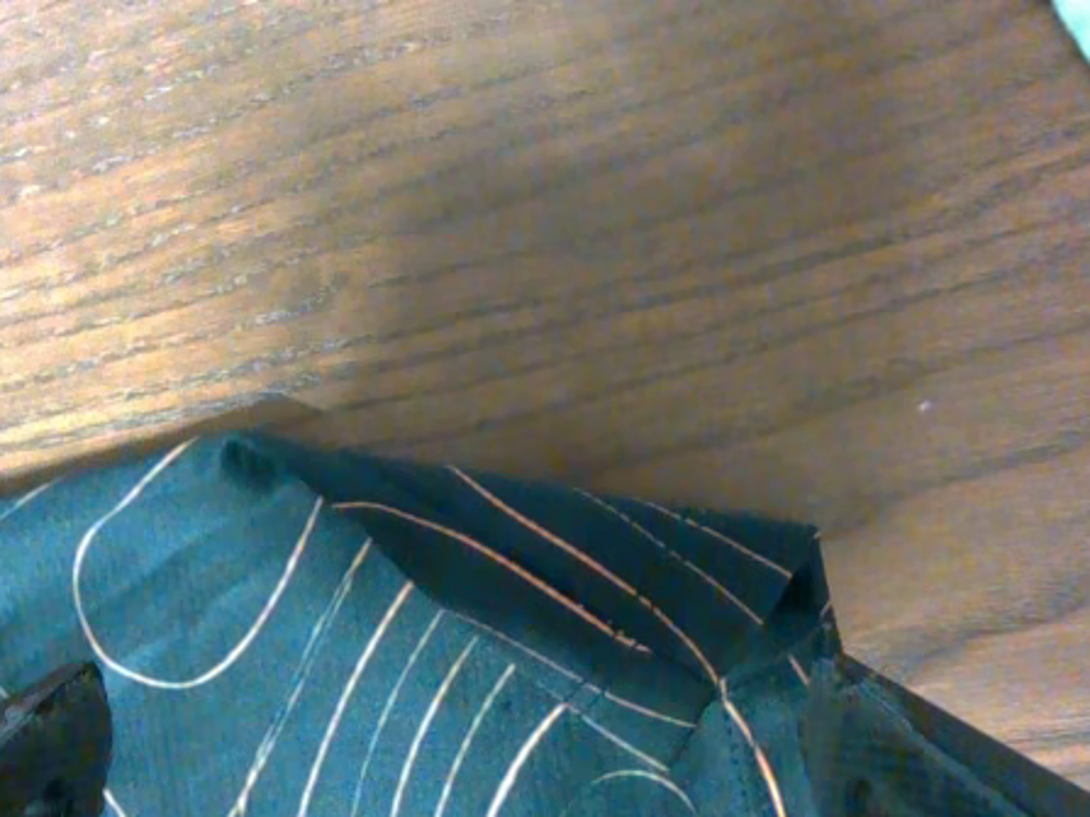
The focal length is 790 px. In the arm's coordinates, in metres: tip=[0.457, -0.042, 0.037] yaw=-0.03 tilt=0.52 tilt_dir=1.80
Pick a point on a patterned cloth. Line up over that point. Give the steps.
Patterned cloth: pixel (459, 669)
Where the gripper would land: (485, 653)
Error right in the image ≈ -0.004 m
Error up in the image ≈ -0.003 m
Image right, in the arm's axes = (cos(yaw), sin(yaw)) = (cos(-0.03), sin(-0.03)) = (1.000, -0.030)
Image up, in the arm's axes = (-sin(yaw), cos(yaw)) = (0.030, 1.000)
Move = error right × image right + error up × image up = -0.004 × (1.000, -0.030) + (-0.003) × (0.030, 1.000) = (-0.004, -0.003) m
Goal = tip + move = (0.457, -0.042) + (-0.004, -0.003) = (0.453, -0.045) m
Distance to move = √((-0.004)² + (-0.003)²) = 0.005 m
Lined up before moving (within 0.02 m)? 0.005 < 0.02, so yes
